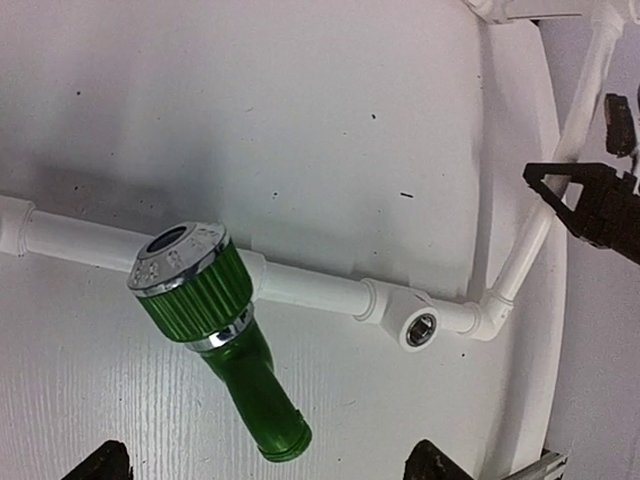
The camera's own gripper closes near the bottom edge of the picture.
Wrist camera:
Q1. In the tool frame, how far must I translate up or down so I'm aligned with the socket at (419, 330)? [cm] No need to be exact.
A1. Down 7 cm

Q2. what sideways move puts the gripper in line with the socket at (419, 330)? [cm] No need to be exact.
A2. Right 11 cm

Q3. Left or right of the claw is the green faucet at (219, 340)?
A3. Left

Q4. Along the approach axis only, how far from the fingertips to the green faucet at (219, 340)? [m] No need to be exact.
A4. 0.04 m

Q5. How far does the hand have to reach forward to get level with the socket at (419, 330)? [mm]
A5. 157 mm

